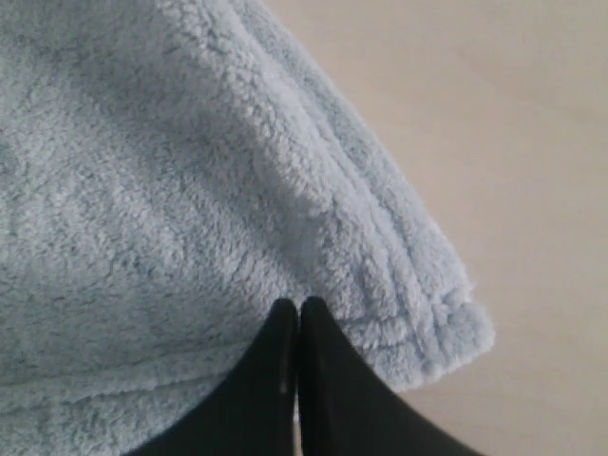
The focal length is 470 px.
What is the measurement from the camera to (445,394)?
0.132m

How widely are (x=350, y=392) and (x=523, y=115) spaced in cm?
10.2

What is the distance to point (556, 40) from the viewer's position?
0.459 ft

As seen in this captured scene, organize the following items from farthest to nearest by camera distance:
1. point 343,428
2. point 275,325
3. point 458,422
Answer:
point 458,422 → point 275,325 → point 343,428

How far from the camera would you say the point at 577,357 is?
134mm

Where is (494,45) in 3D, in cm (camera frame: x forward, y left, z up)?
(14.0, -5.7, 4.8)

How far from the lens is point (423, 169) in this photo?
13.7cm

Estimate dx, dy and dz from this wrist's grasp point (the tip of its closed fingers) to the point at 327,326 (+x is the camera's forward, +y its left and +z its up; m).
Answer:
(-0.021, -0.006, 0.007)

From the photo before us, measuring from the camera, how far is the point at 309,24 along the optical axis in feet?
0.459

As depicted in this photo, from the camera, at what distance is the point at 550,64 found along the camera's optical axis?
139mm

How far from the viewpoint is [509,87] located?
0.455 ft

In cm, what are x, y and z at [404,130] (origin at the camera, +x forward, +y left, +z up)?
(13.8, -3.0, 2.3)

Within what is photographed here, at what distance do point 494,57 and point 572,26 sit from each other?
1.00 inches

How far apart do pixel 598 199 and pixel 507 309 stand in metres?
0.041

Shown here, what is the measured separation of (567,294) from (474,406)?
41mm

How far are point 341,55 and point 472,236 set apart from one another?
0.214ft

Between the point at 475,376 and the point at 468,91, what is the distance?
3.22 inches

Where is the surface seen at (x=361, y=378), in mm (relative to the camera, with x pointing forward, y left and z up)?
(80, -10, -29)

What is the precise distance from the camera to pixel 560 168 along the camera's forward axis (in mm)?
137

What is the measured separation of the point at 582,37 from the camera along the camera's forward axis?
0.140m

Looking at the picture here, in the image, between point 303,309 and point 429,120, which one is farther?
point 429,120

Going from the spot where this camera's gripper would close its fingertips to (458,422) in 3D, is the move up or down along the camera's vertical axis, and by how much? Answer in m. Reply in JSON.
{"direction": "down", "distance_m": 0.028}

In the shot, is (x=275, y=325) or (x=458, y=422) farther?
(x=458, y=422)

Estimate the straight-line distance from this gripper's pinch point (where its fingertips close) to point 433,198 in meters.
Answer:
0.054

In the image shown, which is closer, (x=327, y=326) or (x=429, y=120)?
(x=327, y=326)

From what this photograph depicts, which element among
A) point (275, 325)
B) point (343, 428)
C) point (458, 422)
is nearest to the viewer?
point (343, 428)
